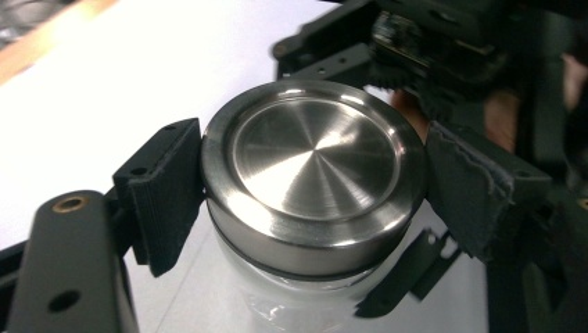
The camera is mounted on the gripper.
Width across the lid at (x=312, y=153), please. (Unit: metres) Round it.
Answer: 0.07 m.
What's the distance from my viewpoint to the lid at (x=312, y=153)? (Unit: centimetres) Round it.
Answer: 10 cm.
